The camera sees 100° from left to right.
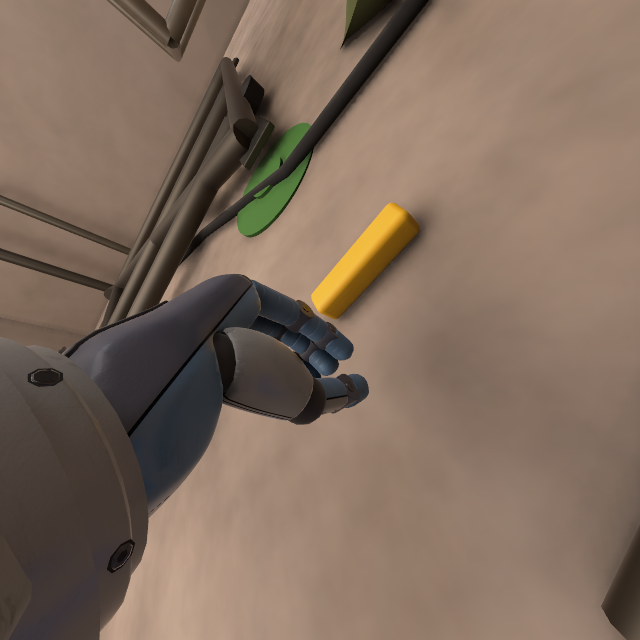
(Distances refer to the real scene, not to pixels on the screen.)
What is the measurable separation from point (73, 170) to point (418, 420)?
10.231 ft

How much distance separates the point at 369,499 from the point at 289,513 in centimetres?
8.6

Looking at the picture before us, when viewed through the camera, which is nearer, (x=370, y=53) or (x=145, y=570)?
(x=370, y=53)

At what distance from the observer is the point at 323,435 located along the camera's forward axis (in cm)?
22.6

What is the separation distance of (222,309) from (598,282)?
17.7 cm

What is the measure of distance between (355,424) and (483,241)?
6.27 inches

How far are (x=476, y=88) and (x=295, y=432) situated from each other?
33.7 centimetres

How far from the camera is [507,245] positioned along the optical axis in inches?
6.63

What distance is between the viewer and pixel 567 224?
149 millimetres

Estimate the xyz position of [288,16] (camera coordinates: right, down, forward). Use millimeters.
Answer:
(-98, -945, 834)

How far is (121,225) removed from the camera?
251.0 centimetres

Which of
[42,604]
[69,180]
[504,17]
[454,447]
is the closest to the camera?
[42,604]

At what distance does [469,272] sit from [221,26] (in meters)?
2.867

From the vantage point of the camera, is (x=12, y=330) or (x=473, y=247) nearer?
(x=473, y=247)

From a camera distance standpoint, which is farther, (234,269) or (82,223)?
(82,223)

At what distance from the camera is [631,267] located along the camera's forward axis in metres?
0.126

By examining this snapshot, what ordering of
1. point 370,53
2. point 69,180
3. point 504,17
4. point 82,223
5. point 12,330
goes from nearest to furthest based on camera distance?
point 504,17, point 370,53, point 69,180, point 82,223, point 12,330

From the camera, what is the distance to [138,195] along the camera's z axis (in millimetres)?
2411

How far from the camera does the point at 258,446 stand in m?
0.284

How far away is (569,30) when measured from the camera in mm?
183

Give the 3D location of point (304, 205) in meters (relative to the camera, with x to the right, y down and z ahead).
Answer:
(-0.022, -0.161, 0.377)

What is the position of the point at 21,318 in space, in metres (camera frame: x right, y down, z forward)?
(-3.021, -0.015, 2.712)

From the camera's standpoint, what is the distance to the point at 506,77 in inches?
8.14
